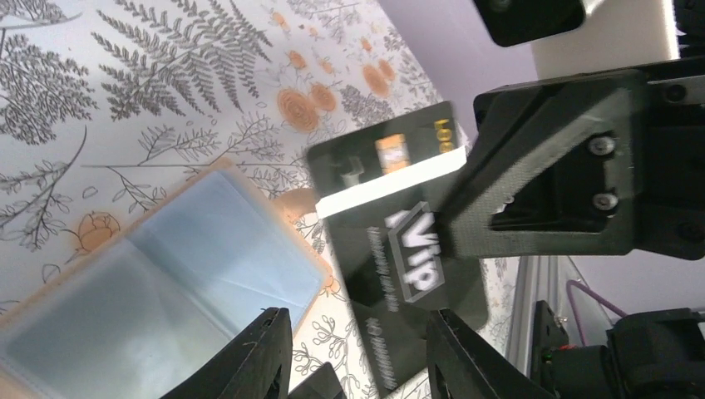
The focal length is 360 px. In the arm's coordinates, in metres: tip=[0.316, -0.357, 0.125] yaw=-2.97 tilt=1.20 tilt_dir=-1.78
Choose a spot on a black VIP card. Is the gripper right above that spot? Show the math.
Black VIP card: pixel (405, 282)
Where the gripper would land: (190, 377)
Gap right in the picture ~ 0.015 m
Gap up in the picture ~ 0.015 m
Picture right, in the arm's axes = (cos(yaw), sin(yaw)) = (cos(-2.97), sin(-2.97)) = (-0.985, -0.171)
Picture up, in the arm's axes = (-sin(yaw), cos(yaw)) = (0.171, -0.985)
Move = gap right * picture right + gap up * picture up = 0.015 * (-0.985, -0.171) + 0.015 * (0.171, -0.985) = (-0.012, -0.017) m
New position = tip + move = (0.316, -0.357) + (-0.012, -0.017) = (0.304, -0.374) m
Distance to move = sqrt((-0.012)**2 + (-0.017)**2) = 0.021 m
Lined up (within 0.02 m)? 0.021 >= 0.02, so no
